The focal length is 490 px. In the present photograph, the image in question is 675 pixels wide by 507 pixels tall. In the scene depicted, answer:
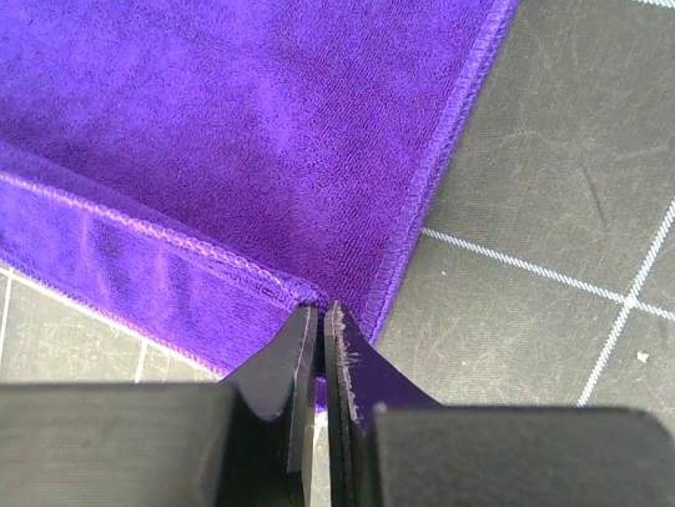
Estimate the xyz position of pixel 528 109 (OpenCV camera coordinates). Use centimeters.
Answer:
(7.7, -5.8, 19.8)

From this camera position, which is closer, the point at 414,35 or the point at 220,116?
the point at 414,35

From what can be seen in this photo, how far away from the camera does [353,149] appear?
215 millimetres

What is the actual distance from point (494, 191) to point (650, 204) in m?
0.06

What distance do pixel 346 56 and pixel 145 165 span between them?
0.11 meters

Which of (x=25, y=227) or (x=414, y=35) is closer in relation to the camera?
(x=414, y=35)

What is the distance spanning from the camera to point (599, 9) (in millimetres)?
186

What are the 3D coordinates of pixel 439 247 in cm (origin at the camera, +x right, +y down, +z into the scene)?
(4.5, -0.2, 21.6)

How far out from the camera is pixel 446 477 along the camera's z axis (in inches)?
1.24

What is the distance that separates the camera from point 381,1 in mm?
206

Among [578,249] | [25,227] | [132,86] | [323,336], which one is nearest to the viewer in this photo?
[323,336]

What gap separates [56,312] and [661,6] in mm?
334

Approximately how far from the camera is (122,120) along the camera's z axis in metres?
0.24

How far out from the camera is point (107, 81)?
0.811 feet

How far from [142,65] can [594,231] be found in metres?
0.22

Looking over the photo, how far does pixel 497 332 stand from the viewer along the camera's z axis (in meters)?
0.21

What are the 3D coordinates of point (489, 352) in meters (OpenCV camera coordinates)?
(0.067, 0.044, 0.216)

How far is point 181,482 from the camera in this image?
0.04 metres

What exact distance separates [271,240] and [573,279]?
130 mm

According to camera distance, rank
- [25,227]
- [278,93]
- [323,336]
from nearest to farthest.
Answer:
1. [323,336]
2. [278,93]
3. [25,227]

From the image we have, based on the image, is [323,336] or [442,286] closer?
[323,336]

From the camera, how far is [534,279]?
0.21 meters

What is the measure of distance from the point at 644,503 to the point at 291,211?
19.8cm
